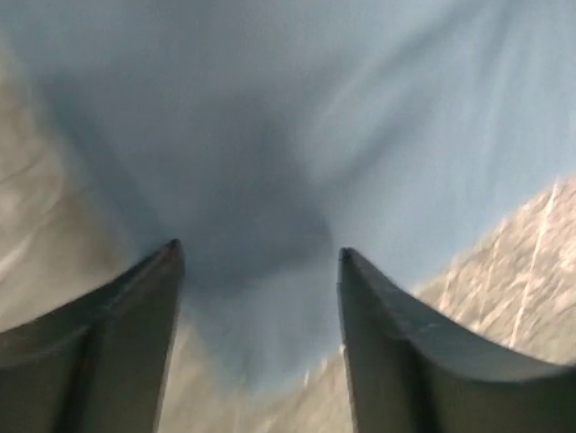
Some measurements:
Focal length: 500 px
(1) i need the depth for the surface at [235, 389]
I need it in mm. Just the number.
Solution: 210
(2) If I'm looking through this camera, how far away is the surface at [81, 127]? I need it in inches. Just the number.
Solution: 5.6
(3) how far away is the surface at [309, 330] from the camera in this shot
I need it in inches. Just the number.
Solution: 8.7
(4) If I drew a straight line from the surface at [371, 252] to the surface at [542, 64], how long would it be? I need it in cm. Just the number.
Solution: 12.4
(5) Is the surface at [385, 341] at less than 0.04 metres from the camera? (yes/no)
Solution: No.
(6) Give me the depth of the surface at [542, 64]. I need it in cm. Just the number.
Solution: 24.0
